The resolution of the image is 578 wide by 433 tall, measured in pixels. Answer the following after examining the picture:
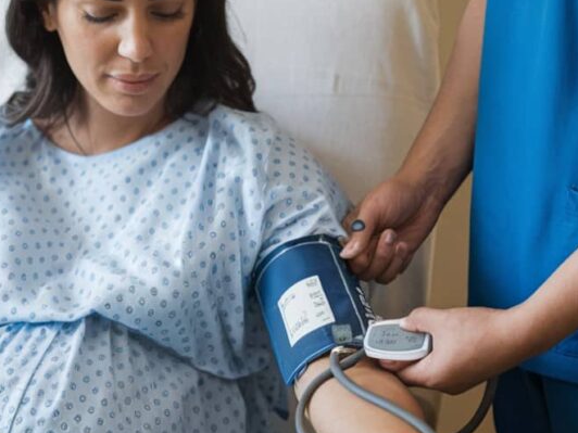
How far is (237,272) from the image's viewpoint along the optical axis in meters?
1.46

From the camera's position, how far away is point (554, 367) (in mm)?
1329

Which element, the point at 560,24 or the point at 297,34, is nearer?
the point at 560,24

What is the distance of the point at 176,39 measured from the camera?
1.46 meters

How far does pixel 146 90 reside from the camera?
1460mm

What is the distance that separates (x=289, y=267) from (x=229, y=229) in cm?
11

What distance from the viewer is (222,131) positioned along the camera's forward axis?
5.15ft

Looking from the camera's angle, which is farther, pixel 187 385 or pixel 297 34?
pixel 297 34

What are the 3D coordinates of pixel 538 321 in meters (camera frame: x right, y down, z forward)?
(0.25, 0.10, 1.19)

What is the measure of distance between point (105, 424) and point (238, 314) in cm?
22

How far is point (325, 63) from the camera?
171 centimetres

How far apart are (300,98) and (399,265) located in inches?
13.8

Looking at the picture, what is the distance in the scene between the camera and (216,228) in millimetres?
1457

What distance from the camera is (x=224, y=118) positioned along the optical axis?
1.57 meters

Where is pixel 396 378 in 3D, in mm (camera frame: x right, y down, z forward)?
(115, 174, 1288)

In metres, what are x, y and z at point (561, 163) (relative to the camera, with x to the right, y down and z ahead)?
(0.29, -0.06, 1.31)

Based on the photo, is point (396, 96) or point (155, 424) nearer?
point (155, 424)

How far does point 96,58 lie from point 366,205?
1.24ft

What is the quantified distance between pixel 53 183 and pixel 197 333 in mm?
296

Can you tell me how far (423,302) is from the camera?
5.51ft

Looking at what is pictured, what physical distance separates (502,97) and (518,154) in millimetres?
75
